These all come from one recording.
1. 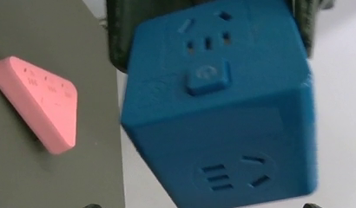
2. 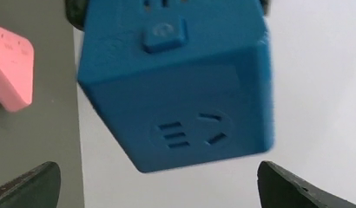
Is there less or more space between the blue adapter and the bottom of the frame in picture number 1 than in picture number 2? less
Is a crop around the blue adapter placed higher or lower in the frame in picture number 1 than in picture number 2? lower
